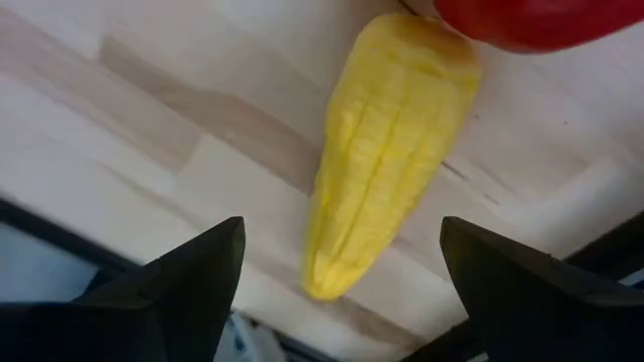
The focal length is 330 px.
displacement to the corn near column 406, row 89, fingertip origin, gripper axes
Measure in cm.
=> 1.3 cm right, then 4.7 cm up, then 0.3 cm back
